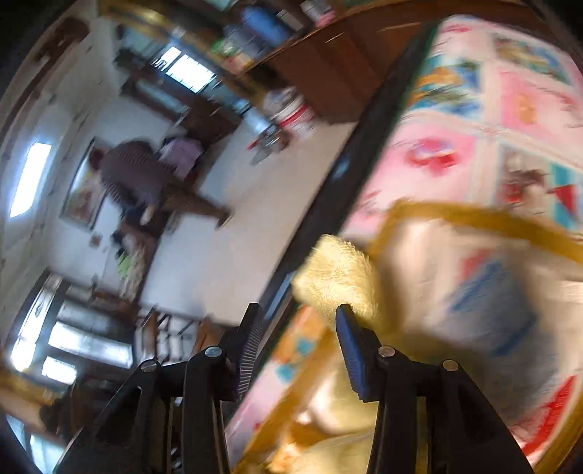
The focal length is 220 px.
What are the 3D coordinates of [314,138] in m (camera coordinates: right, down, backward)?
(0.136, -0.886, -1.602)

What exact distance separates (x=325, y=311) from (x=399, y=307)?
0.160 feet

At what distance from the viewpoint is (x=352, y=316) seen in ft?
0.332

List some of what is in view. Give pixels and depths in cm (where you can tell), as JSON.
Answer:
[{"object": "person", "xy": [135, 175]}, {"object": "tray", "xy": [474, 215], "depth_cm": 10.4}, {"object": "white-and-blue packet", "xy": [492, 303]}]

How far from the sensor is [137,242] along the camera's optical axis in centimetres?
325.5

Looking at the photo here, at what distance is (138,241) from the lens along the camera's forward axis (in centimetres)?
326.4

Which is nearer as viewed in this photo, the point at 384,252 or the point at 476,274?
the point at 476,274

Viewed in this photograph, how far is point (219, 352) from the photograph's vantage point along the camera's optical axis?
0.071m

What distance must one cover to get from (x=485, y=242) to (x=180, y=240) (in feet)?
10.765

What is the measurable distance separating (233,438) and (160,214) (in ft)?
12.874

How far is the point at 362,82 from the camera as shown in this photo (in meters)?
1.016

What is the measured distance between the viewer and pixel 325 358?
14.0cm

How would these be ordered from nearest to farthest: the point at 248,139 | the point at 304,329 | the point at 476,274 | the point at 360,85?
the point at 476,274
the point at 304,329
the point at 360,85
the point at 248,139

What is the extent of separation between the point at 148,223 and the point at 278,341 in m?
4.025

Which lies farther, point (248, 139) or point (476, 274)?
point (248, 139)

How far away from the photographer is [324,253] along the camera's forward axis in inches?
6.16

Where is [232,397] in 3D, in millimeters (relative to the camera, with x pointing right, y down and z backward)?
(-23, 51, -64)

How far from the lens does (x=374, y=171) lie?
0.189m
